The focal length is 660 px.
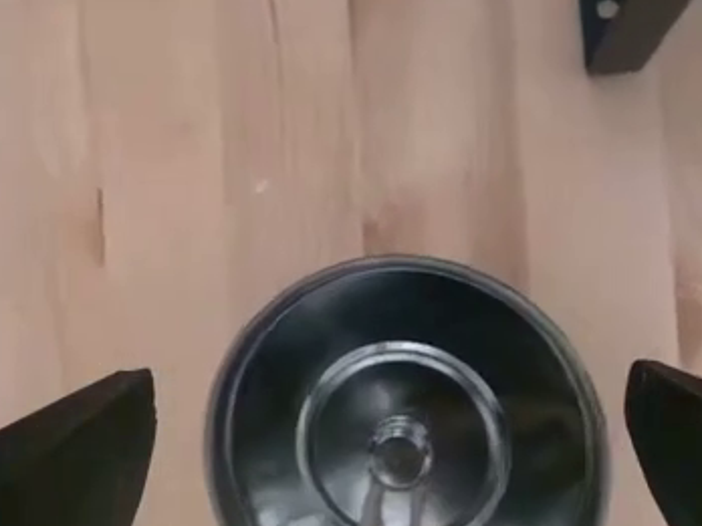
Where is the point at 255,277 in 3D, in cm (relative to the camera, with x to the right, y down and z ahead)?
(-3.2, 0.5, 22.0)

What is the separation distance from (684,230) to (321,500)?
13.8 centimetres

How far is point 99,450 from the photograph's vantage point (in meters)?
0.08

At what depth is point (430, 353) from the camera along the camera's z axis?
0.12m

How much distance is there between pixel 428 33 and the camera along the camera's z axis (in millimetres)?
211

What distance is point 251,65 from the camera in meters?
0.22

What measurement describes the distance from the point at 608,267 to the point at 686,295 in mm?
24

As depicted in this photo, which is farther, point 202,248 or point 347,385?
point 202,248

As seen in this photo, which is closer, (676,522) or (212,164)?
(676,522)

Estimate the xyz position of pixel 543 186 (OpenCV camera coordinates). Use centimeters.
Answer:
(5.9, -2.4, 20.3)

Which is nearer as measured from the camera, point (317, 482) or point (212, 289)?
point (317, 482)

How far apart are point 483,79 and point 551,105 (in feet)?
0.07

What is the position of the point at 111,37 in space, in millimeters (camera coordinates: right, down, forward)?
(-85, -81, 232)

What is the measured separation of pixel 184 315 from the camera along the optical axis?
22.4 cm

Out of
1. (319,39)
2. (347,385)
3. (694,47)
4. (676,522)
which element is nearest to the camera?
(676,522)

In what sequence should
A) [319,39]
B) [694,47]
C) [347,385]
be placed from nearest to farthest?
[347,385], [694,47], [319,39]

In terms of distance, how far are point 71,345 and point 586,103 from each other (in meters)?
0.19

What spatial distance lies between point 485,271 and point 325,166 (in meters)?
0.06

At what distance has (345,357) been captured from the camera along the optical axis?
0.12 m

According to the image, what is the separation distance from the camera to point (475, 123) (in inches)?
8.17

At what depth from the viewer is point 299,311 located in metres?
0.12

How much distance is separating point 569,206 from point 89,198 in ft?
0.54

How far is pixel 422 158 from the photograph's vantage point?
210 millimetres
